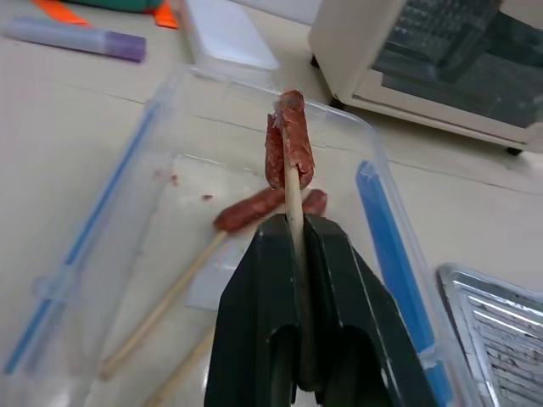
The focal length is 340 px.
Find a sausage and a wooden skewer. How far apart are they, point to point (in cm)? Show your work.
Sausage: at (287, 119), depth ≈ 12.8 cm
Wooden skewer: at (114, 362), depth ≈ 13.6 cm
Gap in the image plane ≈ 12.1 cm
Depth gap = 13.6 - 12.8 = 0.8 cm
Total distance = sqrt(gap in the image plane^2 + depth gap^2) = sqrt(12.1^2 + 0.8^2) = 12.1 cm
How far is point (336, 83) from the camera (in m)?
0.361
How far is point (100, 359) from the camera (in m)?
0.136
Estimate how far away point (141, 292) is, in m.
0.164
